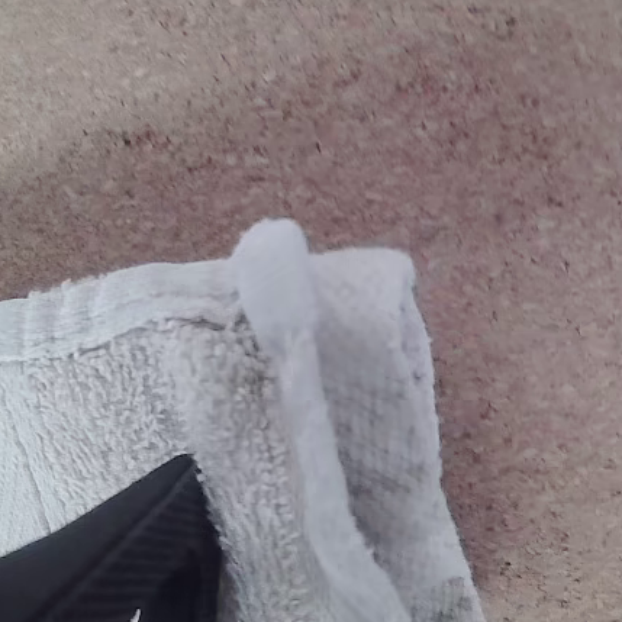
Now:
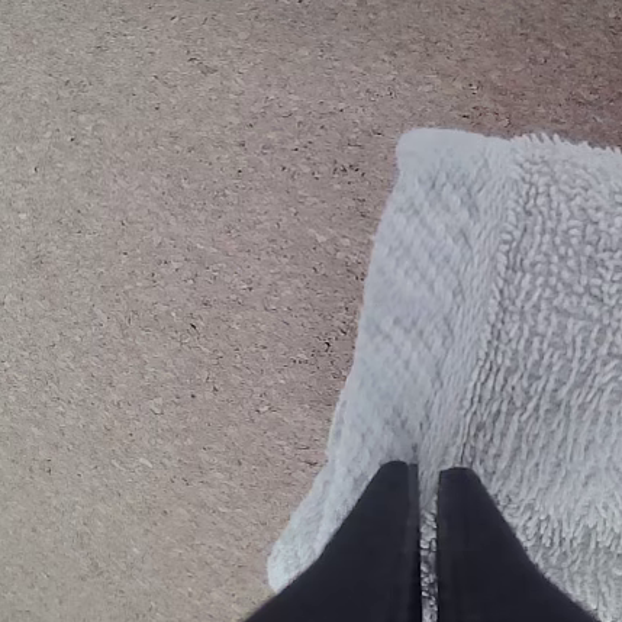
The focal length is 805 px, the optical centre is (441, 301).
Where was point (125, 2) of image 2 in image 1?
out of view
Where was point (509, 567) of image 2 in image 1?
on the gripper
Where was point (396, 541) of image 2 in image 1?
on the gripper
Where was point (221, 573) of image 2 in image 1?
out of view
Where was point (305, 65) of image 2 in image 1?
out of view
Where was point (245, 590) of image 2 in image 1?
out of view
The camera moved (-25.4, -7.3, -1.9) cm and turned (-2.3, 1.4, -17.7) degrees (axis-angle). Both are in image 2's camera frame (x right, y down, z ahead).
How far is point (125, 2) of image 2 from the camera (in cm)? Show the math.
Same point in image 1: out of view, so can't triangulate
Depth by eye: about 15.2 cm
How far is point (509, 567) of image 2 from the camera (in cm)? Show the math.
Same point in image 1: it moves with the camera, so can't triangulate
Depth by eye: about 6.3 cm
